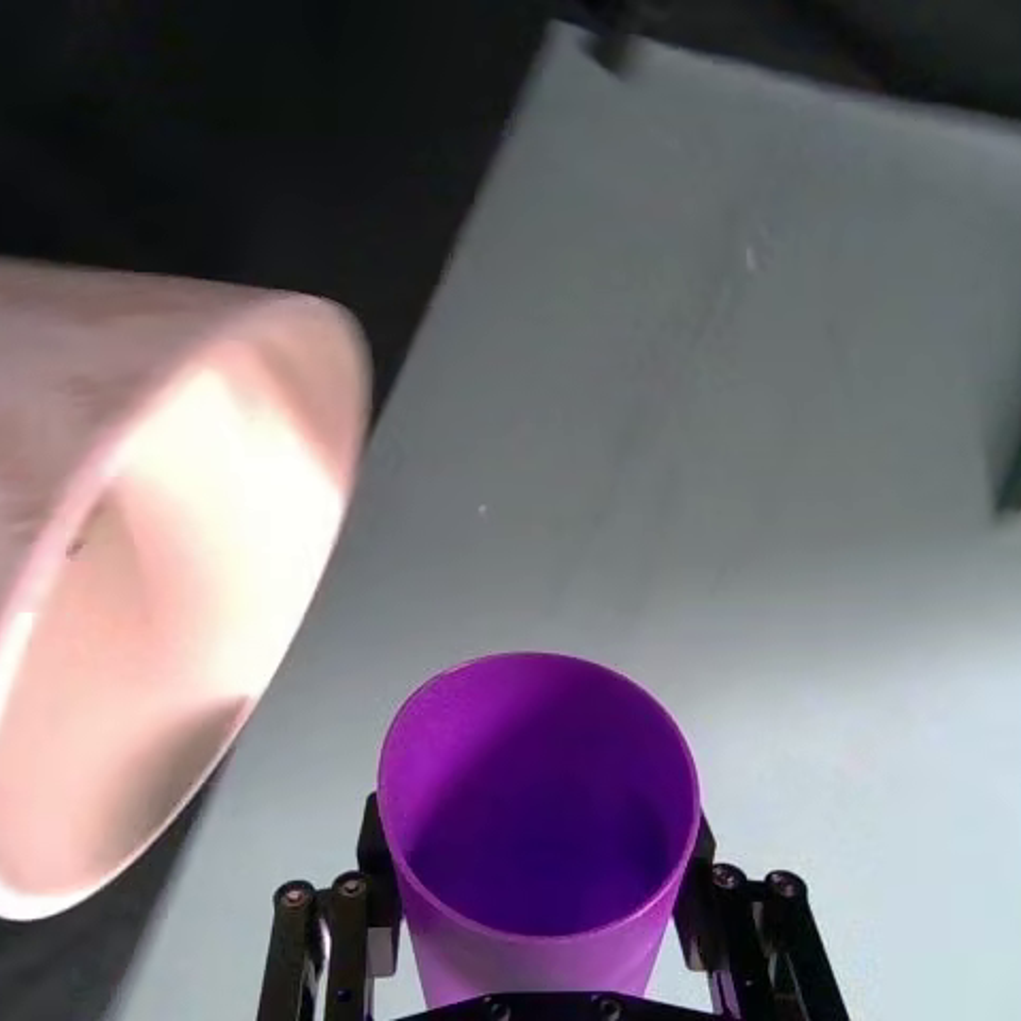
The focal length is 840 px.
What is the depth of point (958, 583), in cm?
75.6
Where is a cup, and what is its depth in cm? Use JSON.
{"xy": [539, 781], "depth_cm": 16.6}
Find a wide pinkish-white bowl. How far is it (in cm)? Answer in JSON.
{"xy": [75, 477], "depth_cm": 12.0}
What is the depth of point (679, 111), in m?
0.820
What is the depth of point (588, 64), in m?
0.835
